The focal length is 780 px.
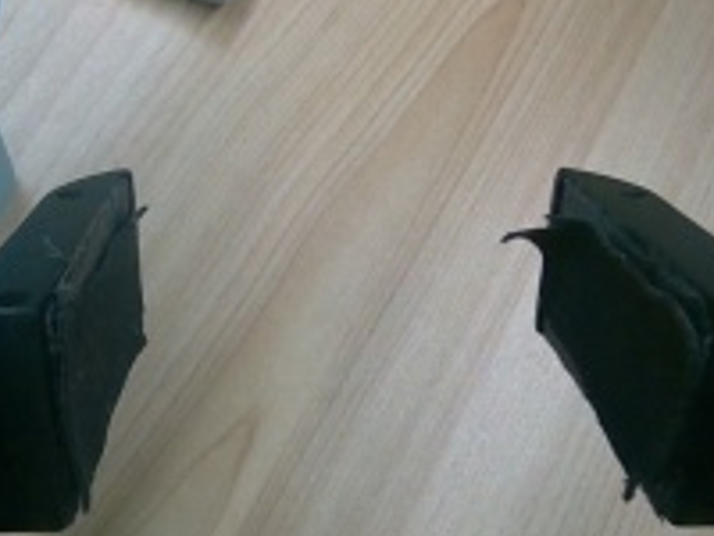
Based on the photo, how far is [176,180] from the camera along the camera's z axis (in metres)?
0.188

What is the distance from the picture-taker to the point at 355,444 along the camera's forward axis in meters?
0.181

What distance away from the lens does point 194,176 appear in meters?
0.189

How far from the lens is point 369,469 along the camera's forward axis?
0.180 meters

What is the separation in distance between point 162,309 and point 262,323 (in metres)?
0.024

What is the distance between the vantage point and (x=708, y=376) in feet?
0.260

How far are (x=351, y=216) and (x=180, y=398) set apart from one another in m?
0.061

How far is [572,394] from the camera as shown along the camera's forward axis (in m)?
0.196

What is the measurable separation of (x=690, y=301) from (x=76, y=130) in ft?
0.497

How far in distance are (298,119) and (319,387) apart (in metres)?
0.069

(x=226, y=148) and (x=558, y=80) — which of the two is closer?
(x=226, y=148)

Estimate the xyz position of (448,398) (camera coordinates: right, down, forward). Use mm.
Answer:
(21, 31, 189)

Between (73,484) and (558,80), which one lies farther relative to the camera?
(558,80)

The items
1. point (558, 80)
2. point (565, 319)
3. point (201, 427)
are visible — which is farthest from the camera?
point (558, 80)

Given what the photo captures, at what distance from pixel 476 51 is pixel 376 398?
0.100m

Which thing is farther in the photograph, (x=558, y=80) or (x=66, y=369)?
(x=558, y=80)

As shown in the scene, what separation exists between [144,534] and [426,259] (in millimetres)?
92

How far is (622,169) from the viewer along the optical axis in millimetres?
216

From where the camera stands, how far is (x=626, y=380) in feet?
0.303

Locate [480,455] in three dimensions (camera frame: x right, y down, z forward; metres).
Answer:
(0.028, 0.044, 0.186)

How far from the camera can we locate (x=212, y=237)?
0.186m

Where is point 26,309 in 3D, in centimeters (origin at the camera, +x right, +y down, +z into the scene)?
(-3.2, 0.4, 7.3)

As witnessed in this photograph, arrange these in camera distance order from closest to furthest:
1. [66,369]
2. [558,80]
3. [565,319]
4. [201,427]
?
[66,369]
[565,319]
[201,427]
[558,80]
